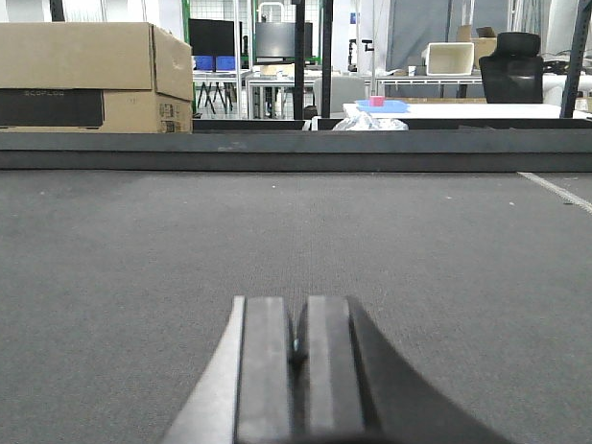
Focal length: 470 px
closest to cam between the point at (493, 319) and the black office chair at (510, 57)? The point at (493, 319)
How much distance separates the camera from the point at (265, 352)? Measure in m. 0.094 meters
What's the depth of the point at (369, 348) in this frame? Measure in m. 0.094 meters
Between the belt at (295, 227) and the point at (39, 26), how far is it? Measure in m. 0.693 meters
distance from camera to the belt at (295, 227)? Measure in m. 0.663 meters
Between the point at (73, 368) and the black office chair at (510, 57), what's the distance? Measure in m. 2.927 meters
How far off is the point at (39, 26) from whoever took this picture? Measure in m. 0.928 meters
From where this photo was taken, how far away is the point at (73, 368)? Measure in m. 0.372 meters
